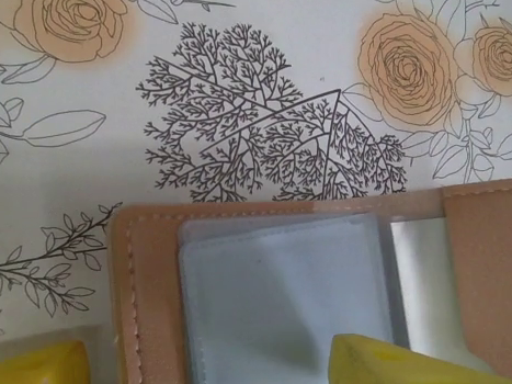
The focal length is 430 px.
(1) How far does the TCP still need to travel forward to reach the level of the wallet @ column 496, row 218 (mm)?
Solution: Around 32 millimeters
(2) need to line the fingers up with the wallet @ column 496, row 218, which way, left or right?
Solution: Right
